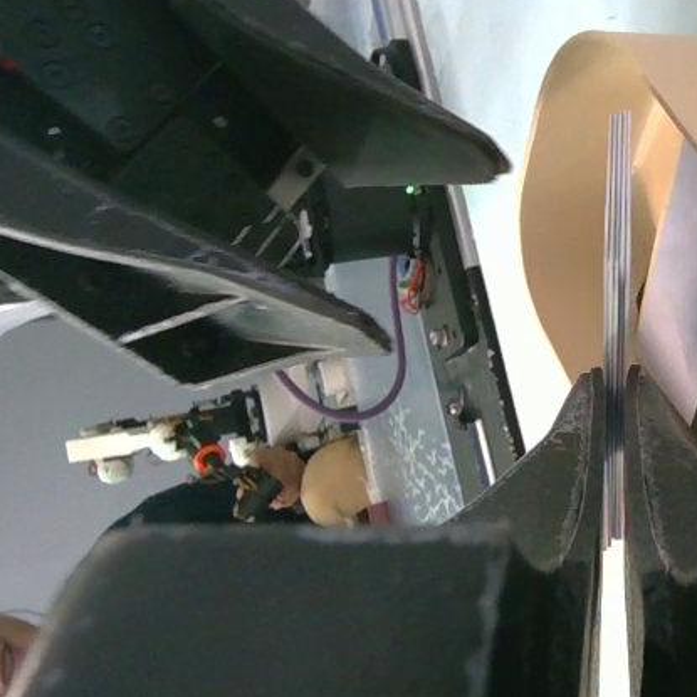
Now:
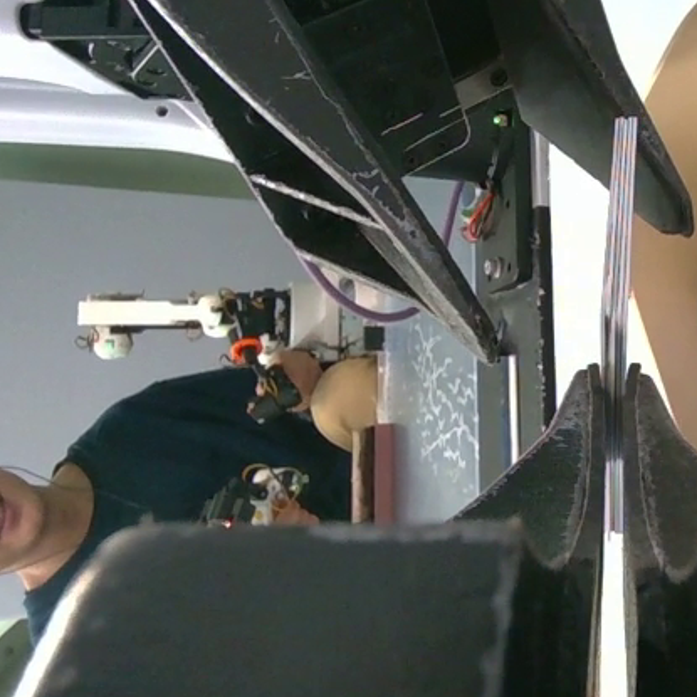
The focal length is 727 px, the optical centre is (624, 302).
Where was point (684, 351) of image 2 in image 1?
hidden
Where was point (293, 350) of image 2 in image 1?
[269, 446]
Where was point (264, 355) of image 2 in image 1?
[237, 457]
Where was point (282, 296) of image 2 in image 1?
[251, 394]
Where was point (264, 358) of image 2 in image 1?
[238, 460]
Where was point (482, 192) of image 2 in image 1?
[414, 262]
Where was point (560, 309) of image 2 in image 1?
[511, 368]
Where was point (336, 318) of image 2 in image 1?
[310, 404]
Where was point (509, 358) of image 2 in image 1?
[476, 423]
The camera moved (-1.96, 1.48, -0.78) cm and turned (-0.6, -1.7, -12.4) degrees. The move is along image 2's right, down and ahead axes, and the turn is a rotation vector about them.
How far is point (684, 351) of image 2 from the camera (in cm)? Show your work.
In image 1: hidden, so can't triangulate
Depth by eye ≈ 23.0 cm
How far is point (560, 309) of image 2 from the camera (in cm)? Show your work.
In image 1: (511, 368)
Lens distortion: small
With the camera's turn undone = (511, 368) rotated by (0.6, 1.7, 12.4) degrees = (522, 337)
Disparity in x = 522 − 560 = -38 px
Pixels from centre = 522 − 624 = -102 px
Depth = (focal length × move right − pixels from centre × move ahead) / disparity = (727 × (-1.96) − (-102) × (-0.78)) / (-38) = (-1424.92 − 79.56) / (-38) = -1504.48 / (-38) = 39.6 cm
